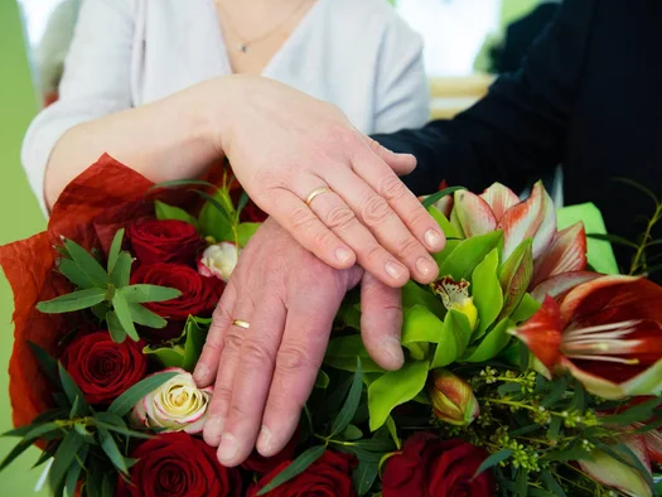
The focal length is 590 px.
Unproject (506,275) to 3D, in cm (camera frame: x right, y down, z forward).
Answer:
(13, 2, 43)

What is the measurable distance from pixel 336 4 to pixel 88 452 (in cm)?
80

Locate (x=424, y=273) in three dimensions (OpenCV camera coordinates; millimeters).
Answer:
(73, 19, 462)

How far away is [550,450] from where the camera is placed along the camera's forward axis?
1.32ft

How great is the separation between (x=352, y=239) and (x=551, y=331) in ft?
0.69

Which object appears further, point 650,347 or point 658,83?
point 658,83

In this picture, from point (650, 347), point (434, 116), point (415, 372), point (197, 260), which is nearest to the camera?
point (650, 347)

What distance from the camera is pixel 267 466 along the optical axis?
0.42m

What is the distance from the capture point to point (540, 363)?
1.15ft

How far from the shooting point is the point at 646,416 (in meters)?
0.37

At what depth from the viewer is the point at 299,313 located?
47cm

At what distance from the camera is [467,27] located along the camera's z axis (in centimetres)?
273

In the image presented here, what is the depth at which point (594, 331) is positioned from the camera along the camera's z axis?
0.36m

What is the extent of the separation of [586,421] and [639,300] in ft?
0.26

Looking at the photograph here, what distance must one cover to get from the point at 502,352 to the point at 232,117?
0.34m

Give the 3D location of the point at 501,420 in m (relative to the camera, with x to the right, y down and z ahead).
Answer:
(0.13, 0.13, 0.44)

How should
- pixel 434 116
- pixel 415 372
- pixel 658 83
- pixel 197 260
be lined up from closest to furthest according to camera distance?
pixel 415 372, pixel 197 260, pixel 658 83, pixel 434 116

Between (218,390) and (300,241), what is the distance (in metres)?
0.14

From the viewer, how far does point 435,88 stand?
1851 mm

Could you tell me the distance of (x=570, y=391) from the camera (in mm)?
403

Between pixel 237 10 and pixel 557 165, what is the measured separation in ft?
1.96

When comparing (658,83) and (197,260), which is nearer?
(197,260)
